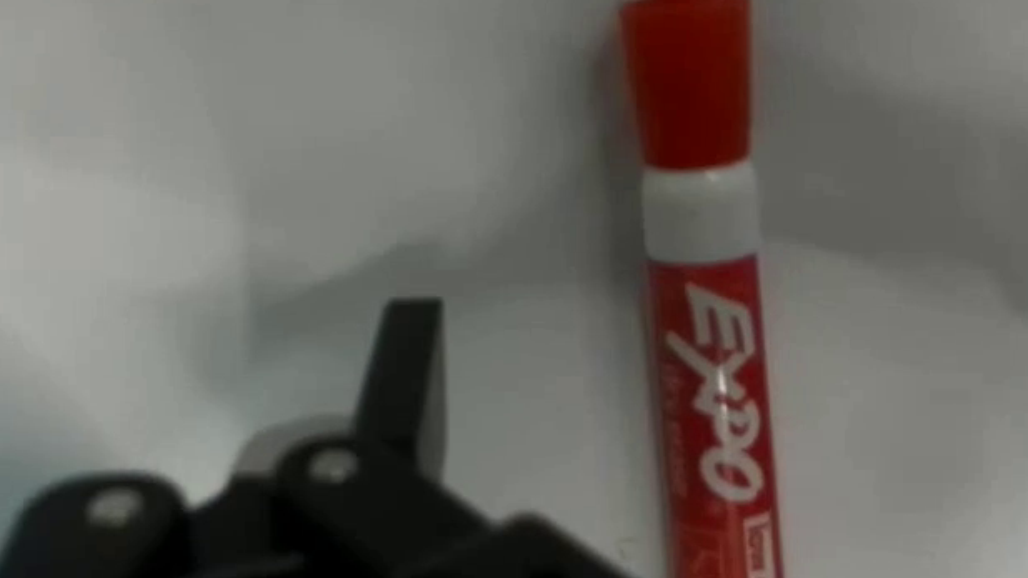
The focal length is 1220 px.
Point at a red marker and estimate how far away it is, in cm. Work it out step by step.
Location: (682, 25)
Edge pixels: (646, 295), (759, 288)
Size in the image = √((759 - 646)² + (295 - 288)²) = 113 px
Actual size ≈ 1.6 cm
Depth = focal length · actual size / size in the image = 1220 · 1.6 / 113 = 17.3 cm
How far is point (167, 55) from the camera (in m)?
0.18
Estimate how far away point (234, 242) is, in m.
0.19
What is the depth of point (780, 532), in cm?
19.6
